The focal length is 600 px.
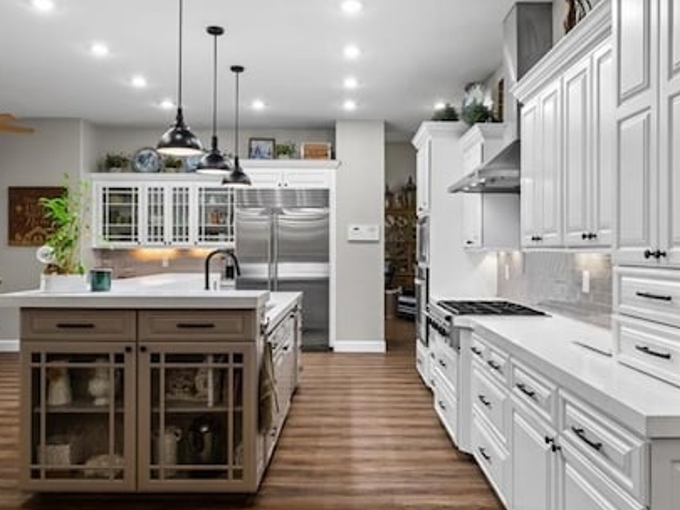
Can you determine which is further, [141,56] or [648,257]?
[141,56]

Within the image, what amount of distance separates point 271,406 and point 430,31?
10.2 ft

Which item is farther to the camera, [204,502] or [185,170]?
[185,170]

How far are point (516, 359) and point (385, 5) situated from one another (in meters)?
2.68

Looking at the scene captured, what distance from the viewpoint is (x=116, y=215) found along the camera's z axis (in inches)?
306

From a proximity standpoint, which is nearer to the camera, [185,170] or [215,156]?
[215,156]

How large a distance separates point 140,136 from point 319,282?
322cm

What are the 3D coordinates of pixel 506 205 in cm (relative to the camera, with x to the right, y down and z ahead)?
(125, -38, 455)

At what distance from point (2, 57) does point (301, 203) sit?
3.49m

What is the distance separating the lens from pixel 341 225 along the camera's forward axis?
7555mm

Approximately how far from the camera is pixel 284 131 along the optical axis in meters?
8.11

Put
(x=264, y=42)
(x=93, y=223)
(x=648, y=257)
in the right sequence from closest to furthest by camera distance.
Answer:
1. (x=648, y=257)
2. (x=264, y=42)
3. (x=93, y=223)

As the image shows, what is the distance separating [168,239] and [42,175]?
1747 millimetres

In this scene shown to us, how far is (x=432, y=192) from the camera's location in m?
5.52

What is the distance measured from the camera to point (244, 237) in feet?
24.0

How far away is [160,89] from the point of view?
248 inches

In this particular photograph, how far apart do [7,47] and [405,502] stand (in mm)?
4718

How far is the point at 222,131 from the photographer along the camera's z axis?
8.12 meters

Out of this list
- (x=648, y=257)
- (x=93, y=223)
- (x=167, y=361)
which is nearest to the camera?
(x=648, y=257)

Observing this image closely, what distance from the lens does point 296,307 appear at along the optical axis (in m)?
4.94

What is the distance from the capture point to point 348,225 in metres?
7.55

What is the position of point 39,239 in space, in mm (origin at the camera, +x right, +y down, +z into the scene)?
(-3780, -204, 7559)

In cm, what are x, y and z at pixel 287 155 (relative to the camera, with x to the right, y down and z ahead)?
(-67, -129, 774)
